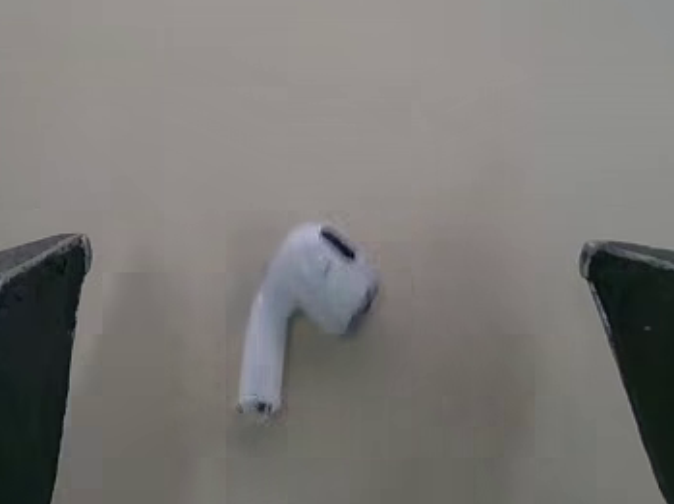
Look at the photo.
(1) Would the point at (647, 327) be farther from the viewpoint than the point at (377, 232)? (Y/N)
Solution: N
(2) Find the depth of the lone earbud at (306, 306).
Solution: 0.118 metres
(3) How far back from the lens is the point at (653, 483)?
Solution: 0.104 metres
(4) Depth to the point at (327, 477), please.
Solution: 0.106 metres
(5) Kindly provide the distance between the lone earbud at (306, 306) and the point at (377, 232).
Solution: 0.018 metres
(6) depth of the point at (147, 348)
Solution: 0.113 metres
